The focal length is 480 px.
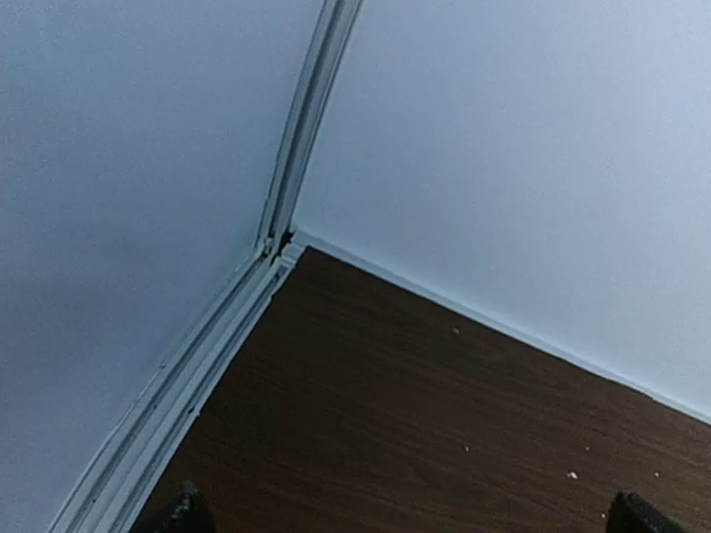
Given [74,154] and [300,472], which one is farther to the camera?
[300,472]

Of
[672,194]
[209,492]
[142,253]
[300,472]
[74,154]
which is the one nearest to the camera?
[74,154]

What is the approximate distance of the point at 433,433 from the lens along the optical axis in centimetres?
42.6

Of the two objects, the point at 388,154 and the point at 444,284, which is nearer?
the point at 388,154

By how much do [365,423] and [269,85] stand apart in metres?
0.312

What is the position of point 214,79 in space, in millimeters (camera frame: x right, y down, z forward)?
(-96, -124, 294)

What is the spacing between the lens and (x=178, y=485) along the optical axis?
1.041ft

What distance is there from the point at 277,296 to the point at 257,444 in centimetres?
17.8

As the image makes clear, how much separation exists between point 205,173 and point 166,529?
0.312 m

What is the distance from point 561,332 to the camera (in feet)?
1.893

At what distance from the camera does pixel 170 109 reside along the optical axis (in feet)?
0.846

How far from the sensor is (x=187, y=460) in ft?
1.100

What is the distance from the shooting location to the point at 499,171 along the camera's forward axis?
1.623ft

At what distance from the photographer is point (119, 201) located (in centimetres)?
24.5

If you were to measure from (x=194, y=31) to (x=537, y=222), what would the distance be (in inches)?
16.25

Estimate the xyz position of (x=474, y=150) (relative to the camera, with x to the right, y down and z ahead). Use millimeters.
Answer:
(126, -125, 491)

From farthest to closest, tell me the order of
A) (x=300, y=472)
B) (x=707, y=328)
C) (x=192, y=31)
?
1. (x=707, y=328)
2. (x=300, y=472)
3. (x=192, y=31)

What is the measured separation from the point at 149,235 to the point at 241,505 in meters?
0.206

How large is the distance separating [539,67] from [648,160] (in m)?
0.156

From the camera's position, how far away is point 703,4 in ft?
1.090

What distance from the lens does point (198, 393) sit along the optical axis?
38.6 cm

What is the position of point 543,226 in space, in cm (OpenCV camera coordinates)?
(21.3, -4.6, 51.2)

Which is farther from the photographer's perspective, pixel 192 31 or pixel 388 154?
pixel 388 154
